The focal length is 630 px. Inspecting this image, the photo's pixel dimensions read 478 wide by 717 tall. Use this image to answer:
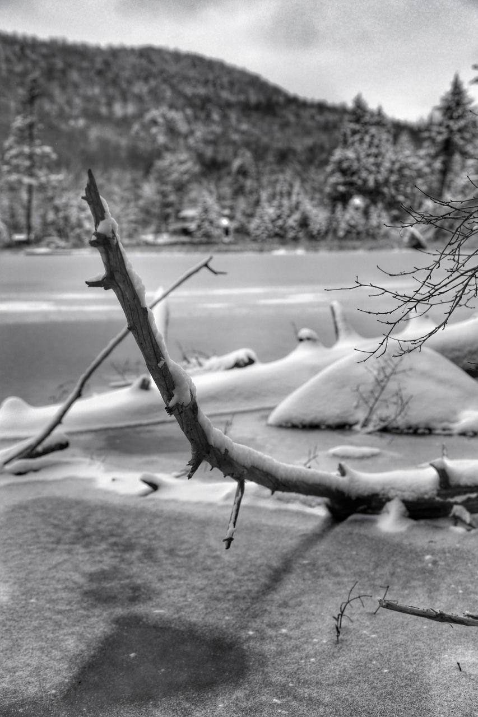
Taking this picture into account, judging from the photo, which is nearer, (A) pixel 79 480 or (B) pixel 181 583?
(B) pixel 181 583

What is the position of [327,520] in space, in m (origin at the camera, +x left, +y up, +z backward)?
(-0.65, -1.19, -4.66)

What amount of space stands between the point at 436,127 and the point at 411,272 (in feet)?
93.5

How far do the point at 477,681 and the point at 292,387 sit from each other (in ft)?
20.3

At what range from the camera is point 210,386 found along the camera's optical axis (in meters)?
8.61

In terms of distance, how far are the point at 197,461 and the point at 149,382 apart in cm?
493

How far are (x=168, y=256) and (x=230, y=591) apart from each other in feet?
79.1

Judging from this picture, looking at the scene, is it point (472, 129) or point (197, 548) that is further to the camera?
point (472, 129)

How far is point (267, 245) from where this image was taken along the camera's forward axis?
108ft

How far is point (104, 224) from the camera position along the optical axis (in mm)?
2561

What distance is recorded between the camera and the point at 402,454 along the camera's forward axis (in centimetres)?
649

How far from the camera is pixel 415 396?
7.55 metres

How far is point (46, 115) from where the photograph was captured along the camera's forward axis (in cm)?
3041

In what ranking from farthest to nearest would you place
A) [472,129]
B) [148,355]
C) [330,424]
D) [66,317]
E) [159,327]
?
1. [472,129]
2. [66,317]
3. [159,327]
4. [330,424]
5. [148,355]

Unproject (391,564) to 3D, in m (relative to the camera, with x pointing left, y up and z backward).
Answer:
(-0.96, -1.29, -3.96)

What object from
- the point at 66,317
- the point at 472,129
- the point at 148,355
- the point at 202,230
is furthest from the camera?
the point at 202,230

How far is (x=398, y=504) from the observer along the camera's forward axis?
451 cm

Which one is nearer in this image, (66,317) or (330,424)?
(330,424)

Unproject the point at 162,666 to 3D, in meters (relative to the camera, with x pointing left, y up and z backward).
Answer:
(0.36, -1.43, -2.94)

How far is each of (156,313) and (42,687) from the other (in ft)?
22.5

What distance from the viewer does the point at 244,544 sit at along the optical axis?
4.35 meters

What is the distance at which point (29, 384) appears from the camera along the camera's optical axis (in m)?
10.8

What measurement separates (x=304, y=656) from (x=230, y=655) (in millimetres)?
352
